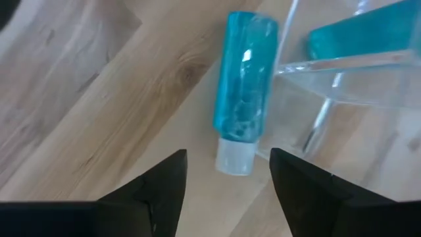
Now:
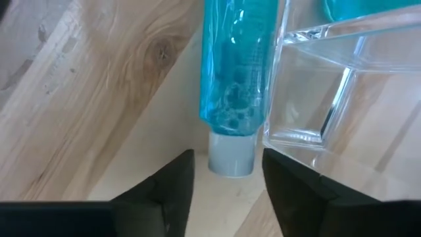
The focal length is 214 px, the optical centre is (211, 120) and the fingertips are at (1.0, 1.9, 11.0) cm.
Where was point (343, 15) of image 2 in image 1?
[324, 55]
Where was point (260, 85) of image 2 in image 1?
[261, 105]
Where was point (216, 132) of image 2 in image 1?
[224, 138]
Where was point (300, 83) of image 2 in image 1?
[288, 106]
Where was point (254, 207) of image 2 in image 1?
[250, 208]
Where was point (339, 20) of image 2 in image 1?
[320, 58]
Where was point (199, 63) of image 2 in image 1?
[216, 85]
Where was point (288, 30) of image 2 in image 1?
[281, 63]
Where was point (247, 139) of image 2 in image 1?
[248, 146]
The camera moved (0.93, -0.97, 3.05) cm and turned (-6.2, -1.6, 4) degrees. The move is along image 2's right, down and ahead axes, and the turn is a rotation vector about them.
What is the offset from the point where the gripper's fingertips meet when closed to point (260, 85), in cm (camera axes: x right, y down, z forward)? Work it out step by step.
Match in image 1: (261, 105)
Lens distortion: small
Corrected for the turn = (261, 105) rotated by (6.2, 1.6, -4) degrees = (266, 78)
Shift in y = 78 − 85 = -7 px, too small to triangulate
Depth ≈ 9.0 cm
Right of the camera = (x − centre x) × depth ÷ focal length = (260 − 211) × 9.0 ÷ 214 = 2.1 cm
Down from the camera = (y − centre y) × depth ÷ focal length = (85 − 120) × 9.0 ÷ 214 = -1.5 cm
From the fingertips = (right, down, depth) − fingertips = (2.1, -1.5, 9.0) − (1.0, 1.9, 11.0) = (1.1, -3.4, -2.0) cm
Would closing now pinch that exact spot? no
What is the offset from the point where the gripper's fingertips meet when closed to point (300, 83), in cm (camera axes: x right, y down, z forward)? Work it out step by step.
Match in image 1: (288, 106)
Lens distortion: small
Corrected for the turn = (288, 106) rotated by (6.2, 1.6, -4) degrees = (294, 77)
Shift in x = 294 − 300 = -6 px, too small to triangulate
Depth ≈ 12.7 cm
Right of the camera = (x − centre x) × depth ÷ focal length = (300 − 211) × 12.7 ÷ 214 = 5.3 cm
Down from the camera = (y − centre y) × depth ÷ focal length = (83 − 120) × 12.7 ÷ 214 = -2.2 cm
From the fingertips = (right, down, depth) − fingertips = (5.3, -2.2, 12.7) − (1.0, 1.9, 11.0) = (4.3, -4.1, 1.7) cm
Would closing now pinch that exact spot? no
